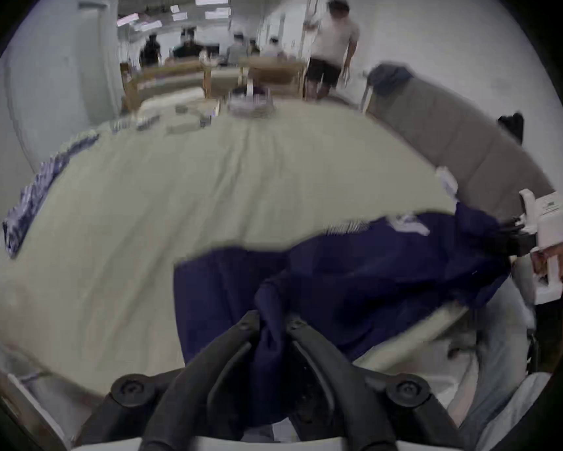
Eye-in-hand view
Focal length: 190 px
Where along the depth axis is point (112, 301), counting from the camera (mm)?
It's about 174 millimetres away.
Where along the depth axis is point (178, 94), counting from the camera (mm)?
It's about 955 millimetres away.
Where along the depth axis is point (237, 195), counting from the camera (mm)?
It's about 327 millimetres away.
Where along the depth axis is point (165, 241), counting from the camera (mm)?
It's about 248 millimetres away.
Where along the depth axis is point (306, 103), counting from the camera (mm)?
It's about 837 millimetres away.
Where along the depth axis is point (136, 160), counting from the camera (mm)?
It's about 376 millimetres away.
Quick one: depth of point (367, 127) (mm)?
Approximately 731 millimetres.
Report the point-to-point distance between point (178, 94) and point (237, 195). [mm]
Roughly 1233 millimetres in a straight line.
